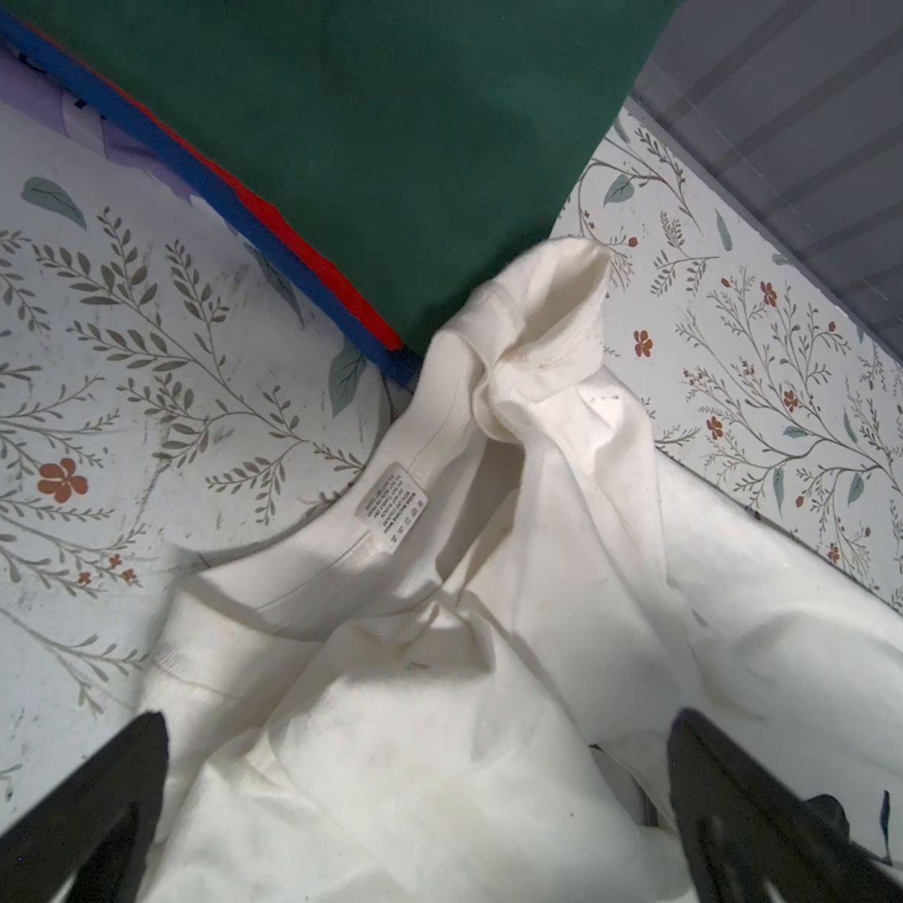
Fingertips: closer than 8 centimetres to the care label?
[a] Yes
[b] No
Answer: b
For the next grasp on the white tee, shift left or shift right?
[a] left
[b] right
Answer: b
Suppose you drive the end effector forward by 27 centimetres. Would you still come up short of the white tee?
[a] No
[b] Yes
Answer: a
